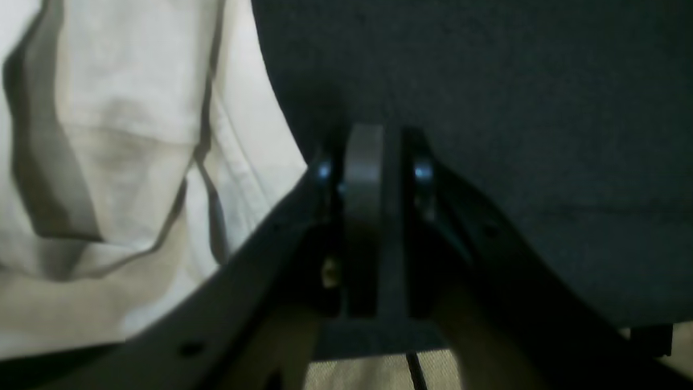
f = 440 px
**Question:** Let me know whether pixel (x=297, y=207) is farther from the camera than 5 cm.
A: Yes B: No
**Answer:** A

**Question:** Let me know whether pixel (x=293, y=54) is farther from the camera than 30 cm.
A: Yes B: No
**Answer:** B

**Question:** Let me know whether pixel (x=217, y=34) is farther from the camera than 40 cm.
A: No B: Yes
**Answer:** A

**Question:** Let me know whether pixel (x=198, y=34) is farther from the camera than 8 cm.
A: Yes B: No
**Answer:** A

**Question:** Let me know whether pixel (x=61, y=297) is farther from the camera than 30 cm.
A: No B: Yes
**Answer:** A

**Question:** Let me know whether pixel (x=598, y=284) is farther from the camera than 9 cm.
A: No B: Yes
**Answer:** B

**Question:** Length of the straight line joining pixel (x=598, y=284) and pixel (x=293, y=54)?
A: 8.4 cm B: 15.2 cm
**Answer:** B

